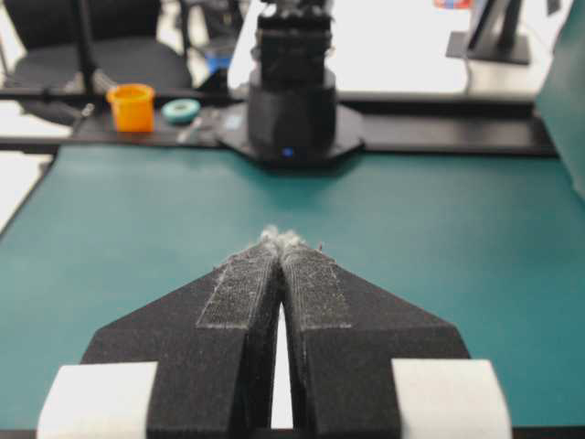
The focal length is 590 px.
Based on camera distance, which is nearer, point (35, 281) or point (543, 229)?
point (35, 281)

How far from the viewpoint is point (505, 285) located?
598mm

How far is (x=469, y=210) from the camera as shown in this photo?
719 millimetres

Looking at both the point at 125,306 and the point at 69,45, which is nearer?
the point at 125,306

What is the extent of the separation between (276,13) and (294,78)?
0.081 metres

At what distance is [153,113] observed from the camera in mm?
916

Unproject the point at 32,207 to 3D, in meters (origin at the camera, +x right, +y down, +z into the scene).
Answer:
(-0.299, -0.024, 0.692)

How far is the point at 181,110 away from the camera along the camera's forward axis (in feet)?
2.942

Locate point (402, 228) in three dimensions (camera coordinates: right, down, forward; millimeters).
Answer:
(130, 1, 680)

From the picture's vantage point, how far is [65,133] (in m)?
0.875

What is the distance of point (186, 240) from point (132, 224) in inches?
2.81

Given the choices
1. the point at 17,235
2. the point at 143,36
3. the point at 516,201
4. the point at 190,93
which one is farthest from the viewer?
the point at 143,36

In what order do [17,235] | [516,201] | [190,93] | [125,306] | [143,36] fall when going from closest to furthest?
[125,306], [17,235], [516,201], [190,93], [143,36]

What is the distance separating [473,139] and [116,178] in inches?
20.21

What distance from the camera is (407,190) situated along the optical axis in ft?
2.479

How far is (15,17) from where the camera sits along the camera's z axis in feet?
5.521

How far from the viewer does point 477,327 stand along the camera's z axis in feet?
1.788

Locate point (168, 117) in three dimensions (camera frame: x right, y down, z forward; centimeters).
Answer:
(-17.6, -16.2, 87.2)

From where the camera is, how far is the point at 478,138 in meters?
0.884

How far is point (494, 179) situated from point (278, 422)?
1.615ft

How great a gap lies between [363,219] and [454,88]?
0.437m

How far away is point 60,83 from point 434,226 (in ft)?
3.924
